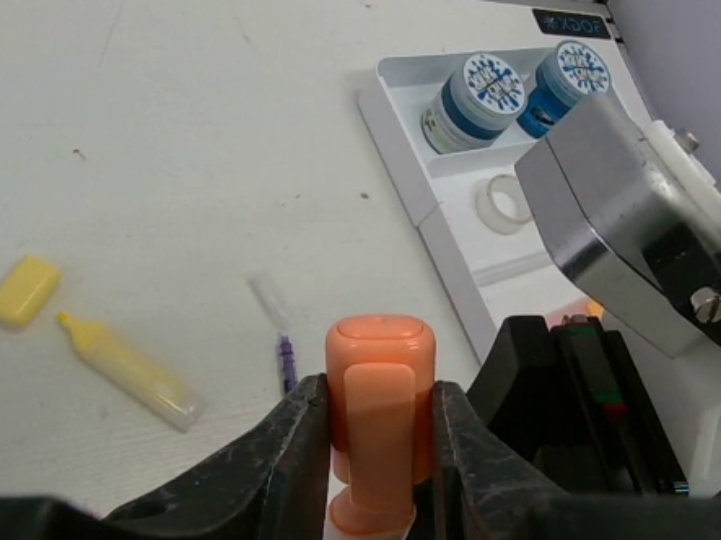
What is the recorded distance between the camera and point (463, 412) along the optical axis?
116 mm

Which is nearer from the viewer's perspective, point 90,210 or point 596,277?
point 596,277

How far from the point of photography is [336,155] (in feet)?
1.732

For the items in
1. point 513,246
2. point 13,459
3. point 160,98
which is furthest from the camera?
point 513,246

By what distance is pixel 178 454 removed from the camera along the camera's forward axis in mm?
390

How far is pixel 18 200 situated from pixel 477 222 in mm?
341

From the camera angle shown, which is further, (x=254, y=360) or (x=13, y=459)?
(x=254, y=360)

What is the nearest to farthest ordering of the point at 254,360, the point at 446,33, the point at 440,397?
1. the point at 440,397
2. the point at 254,360
3. the point at 446,33

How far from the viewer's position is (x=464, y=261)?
48.0cm

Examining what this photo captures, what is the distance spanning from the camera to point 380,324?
0.447 feet

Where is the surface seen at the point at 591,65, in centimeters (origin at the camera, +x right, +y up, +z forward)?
(21.2, 18.7, 58.6)

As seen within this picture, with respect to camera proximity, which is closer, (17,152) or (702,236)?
(702,236)

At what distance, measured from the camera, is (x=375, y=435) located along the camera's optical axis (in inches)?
5.31

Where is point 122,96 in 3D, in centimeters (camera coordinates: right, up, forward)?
(-16.9, 12.3, 48.0)

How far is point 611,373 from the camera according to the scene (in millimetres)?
148

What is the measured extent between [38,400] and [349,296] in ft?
0.698

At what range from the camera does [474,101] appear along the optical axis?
0.512 meters

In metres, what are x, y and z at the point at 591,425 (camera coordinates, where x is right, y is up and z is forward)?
(0.052, -0.035, 0.138)

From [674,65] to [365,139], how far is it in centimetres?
44.1

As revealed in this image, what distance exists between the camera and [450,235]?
49.0cm

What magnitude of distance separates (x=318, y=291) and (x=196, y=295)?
0.086 m

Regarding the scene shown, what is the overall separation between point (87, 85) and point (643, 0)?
64.8cm

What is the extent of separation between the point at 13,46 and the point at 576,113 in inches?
17.94
